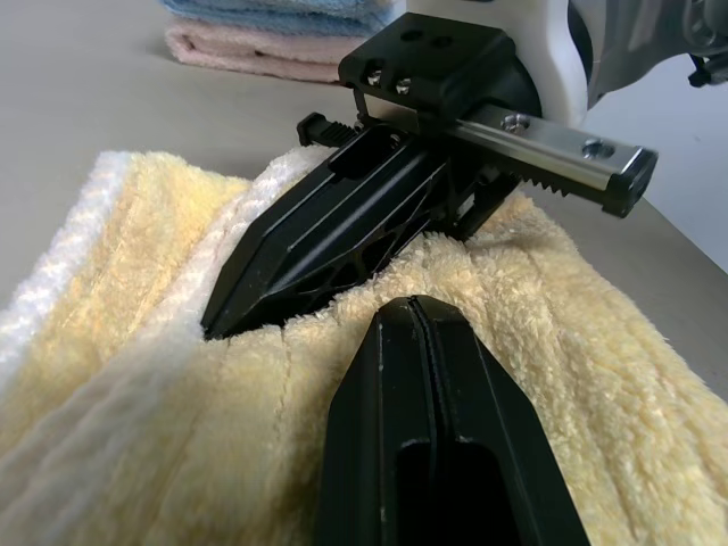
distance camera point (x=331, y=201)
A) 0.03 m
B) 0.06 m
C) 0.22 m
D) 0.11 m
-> D)
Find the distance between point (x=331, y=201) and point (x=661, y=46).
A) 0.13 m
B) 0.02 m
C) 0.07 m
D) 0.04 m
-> A)
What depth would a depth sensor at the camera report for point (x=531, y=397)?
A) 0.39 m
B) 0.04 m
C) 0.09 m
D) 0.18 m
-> C)
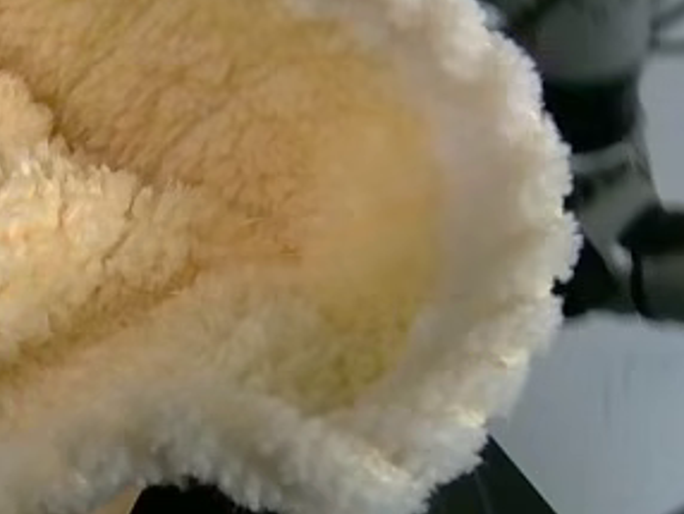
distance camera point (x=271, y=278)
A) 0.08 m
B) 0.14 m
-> A)
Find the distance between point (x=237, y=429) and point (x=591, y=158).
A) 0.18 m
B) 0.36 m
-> B)
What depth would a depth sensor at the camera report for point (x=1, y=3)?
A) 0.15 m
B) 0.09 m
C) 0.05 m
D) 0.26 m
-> B)
